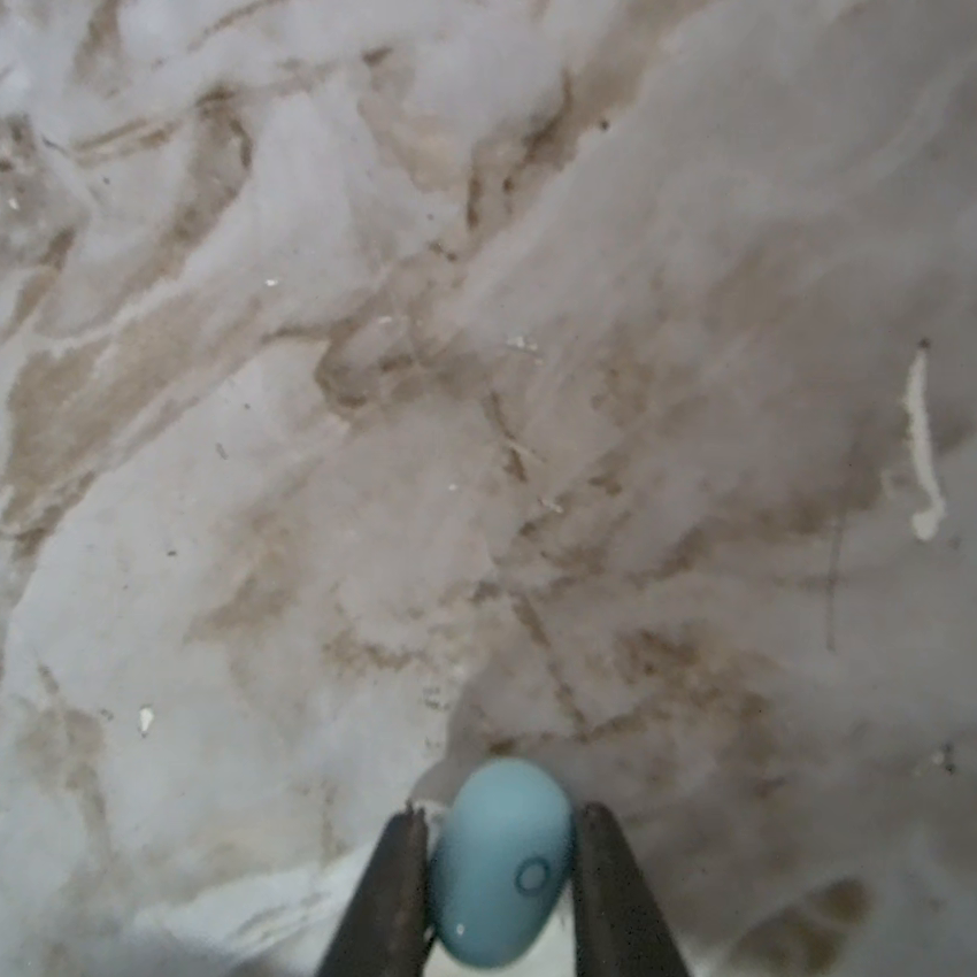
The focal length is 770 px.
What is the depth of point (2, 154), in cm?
11.0
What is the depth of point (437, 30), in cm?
9.1
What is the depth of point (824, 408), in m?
0.08
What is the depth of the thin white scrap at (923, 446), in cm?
7.6
